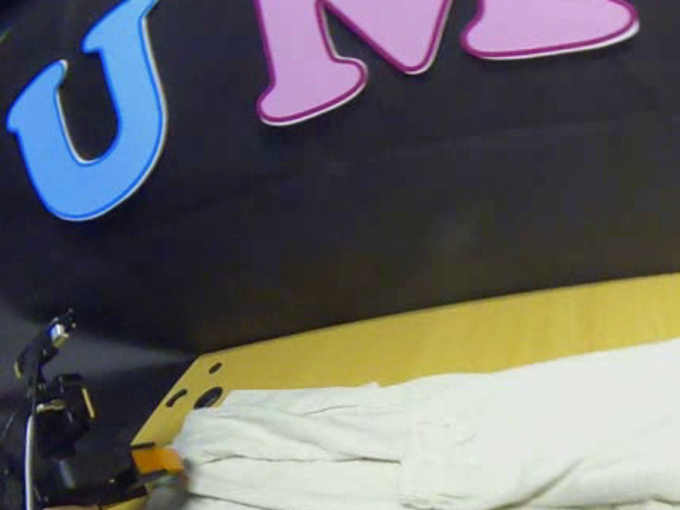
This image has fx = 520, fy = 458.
Prompt: Distance of the point at column 566, row 60 from the lens in inches? Reply in plain English.
Response: The point at column 566, row 60 lies at roughly 15.7 inches from the camera.

Prompt: Distance of the point at column 536, row 51 from the lens in inches? Reply in plain English.
Response: Judging by eye, the point at column 536, row 51 is 15.9 inches from the camera.

Prompt: Is the gap between the camera and the point at column 376, row 360 smaller than 10 inches? (yes/no)
Response: no

